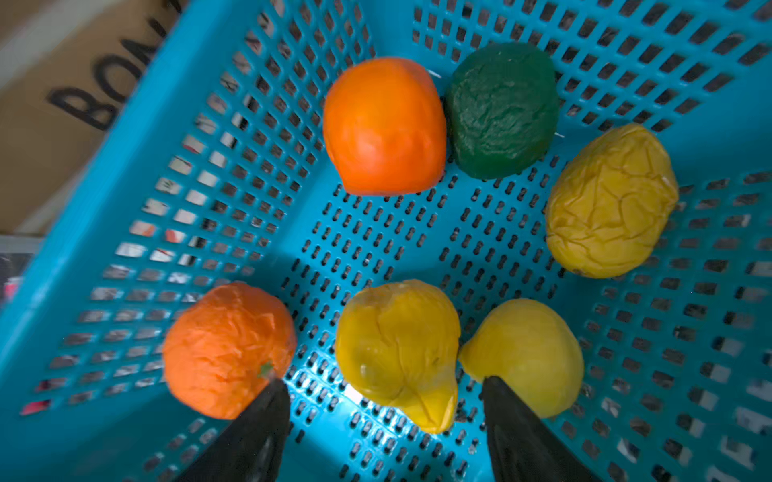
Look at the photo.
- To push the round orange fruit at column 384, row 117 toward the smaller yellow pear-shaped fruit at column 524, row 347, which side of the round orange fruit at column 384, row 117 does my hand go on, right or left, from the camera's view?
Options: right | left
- left
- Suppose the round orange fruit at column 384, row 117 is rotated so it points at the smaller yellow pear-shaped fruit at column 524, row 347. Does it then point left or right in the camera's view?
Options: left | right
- right
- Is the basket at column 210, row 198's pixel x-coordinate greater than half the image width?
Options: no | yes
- no
